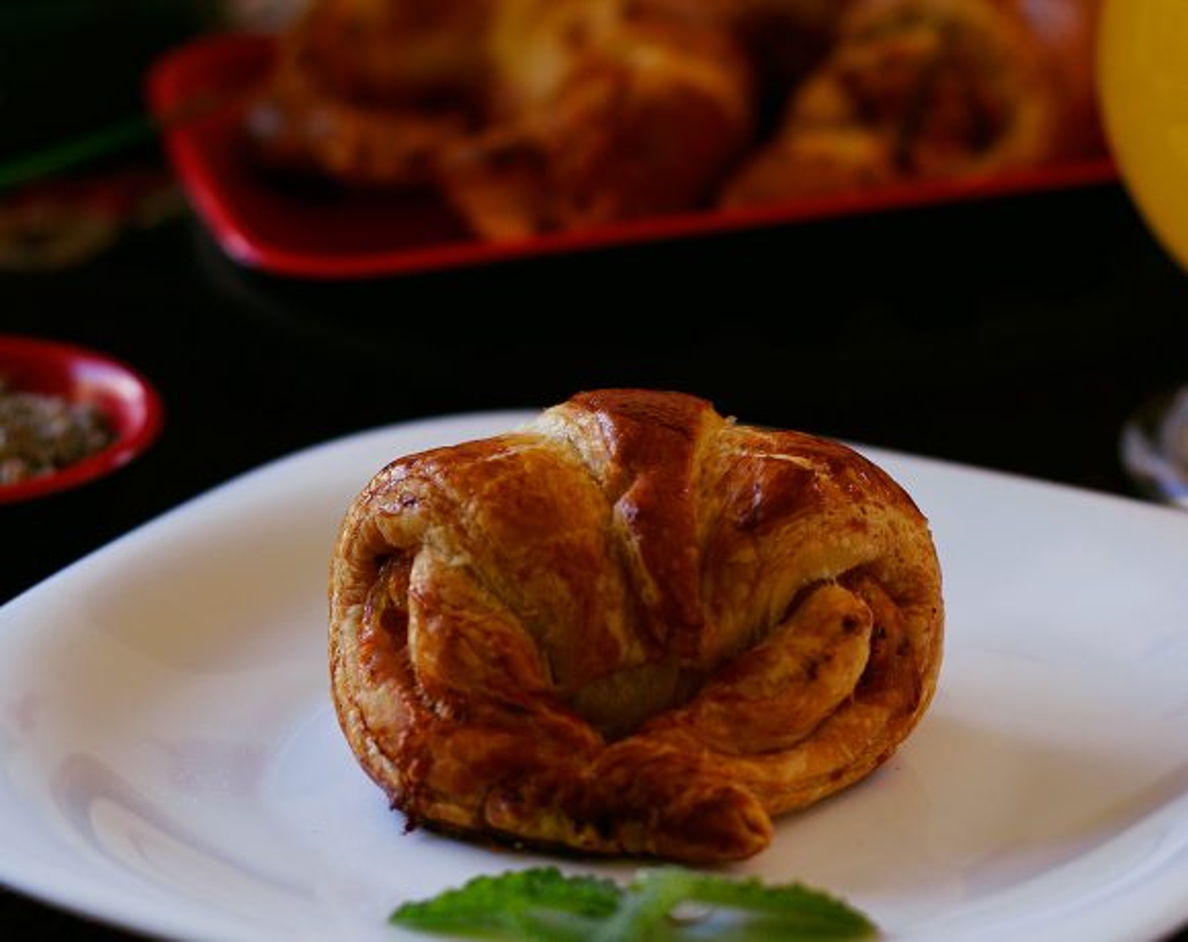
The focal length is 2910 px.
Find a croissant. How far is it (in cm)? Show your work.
Pixel: (631, 629)
Edges: (330, 648), (939, 611)
Span in pixels = √((939 − 330)² + (648 − 611)²) = 610 px
Actual span ≈ 10.6 cm
Depth = focal length × actual span ÷ span in pixels = 2910 × 10.6 ÷ 610 = 50.6 cm
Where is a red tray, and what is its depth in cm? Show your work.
Pixel: (427, 222)
Edges: (173, 164), (1107, 181)
Span in pixels = √((1107 − 173)² + (181 − 164)²) = 934 px
Actual span ≈ 26.5 cm
Depth = focal length × actual span ÷ span in pixels = 2910 × 26.5 ÷ 934 = 82.6 cm
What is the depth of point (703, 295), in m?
0.71
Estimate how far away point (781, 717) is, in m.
0.50
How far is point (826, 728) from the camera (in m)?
0.51
